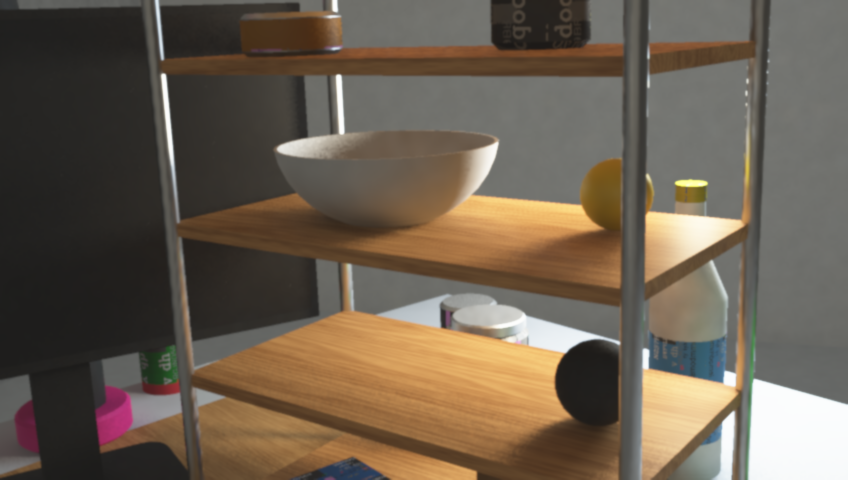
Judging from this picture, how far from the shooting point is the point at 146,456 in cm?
104.0

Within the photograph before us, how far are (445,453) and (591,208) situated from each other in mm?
217

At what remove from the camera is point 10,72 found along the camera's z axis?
2.817ft

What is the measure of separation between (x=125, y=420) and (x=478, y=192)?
3.26 meters

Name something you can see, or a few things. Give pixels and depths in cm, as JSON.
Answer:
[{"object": "bowl", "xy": [387, 179], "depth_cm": 73.3}, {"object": "ball", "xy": [590, 382], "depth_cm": 70.0}]

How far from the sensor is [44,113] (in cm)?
87.9

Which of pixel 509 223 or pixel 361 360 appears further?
pixel 361 360

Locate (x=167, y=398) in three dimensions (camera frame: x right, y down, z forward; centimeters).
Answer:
(-33.3, 20.6, 123.2)

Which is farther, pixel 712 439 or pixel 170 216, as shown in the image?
pixel 712 439

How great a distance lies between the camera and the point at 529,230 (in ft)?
2.50

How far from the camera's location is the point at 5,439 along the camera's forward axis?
1.12m

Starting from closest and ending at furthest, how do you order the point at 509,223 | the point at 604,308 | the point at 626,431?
the point at 626,431 < the point at 509,223 < the point at 604,308

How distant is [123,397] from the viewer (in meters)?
1.14

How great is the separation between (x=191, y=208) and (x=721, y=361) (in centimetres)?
55.6

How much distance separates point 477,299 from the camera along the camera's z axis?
1234mm

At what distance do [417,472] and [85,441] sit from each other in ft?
1.11

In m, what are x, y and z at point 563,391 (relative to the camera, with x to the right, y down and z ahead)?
(0.105, 0.114, 0.716)

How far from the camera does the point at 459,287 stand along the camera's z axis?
442.7cm
